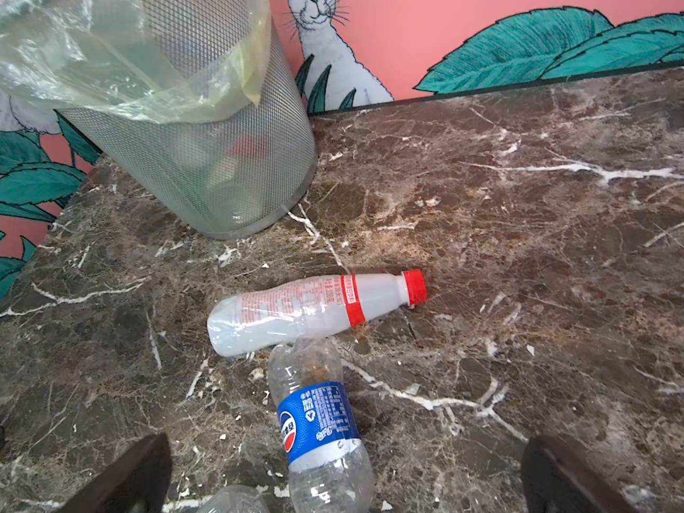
I need the red cap at column 412, row 277 lined up with the gripper without moving the gripper. Should I move it left or right, as it appears in the image?

left

Would reaching the blue-labelled bottle require the gripper fingertips to move farther than 40 cm in a straight line? Reply YES or NO.

NO

For the blue-labelled bottle to reach the red cap at column 412, row 277, which vertical direction in the image does it need to move?

up

